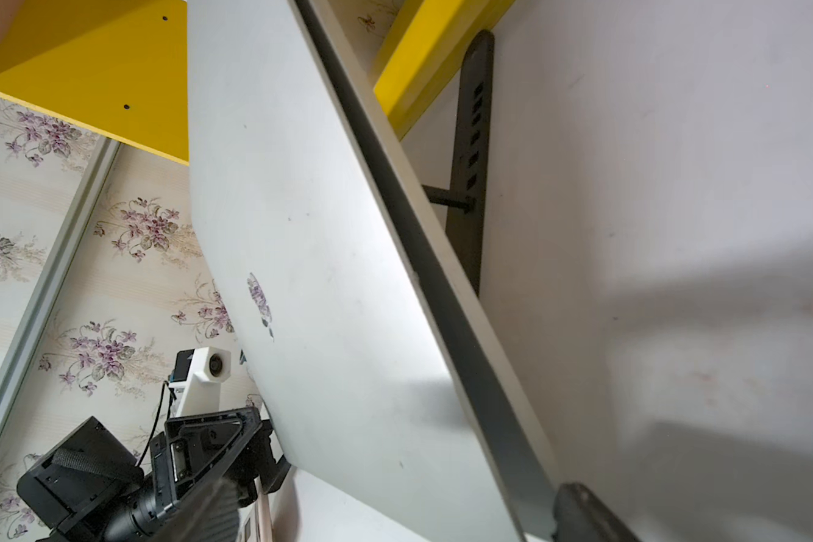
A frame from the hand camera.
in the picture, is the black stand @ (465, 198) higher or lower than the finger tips higher
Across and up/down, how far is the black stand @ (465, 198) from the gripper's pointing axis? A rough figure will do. right by 39mm, up by 24mm
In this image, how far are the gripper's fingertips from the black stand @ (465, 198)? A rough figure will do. 150mm
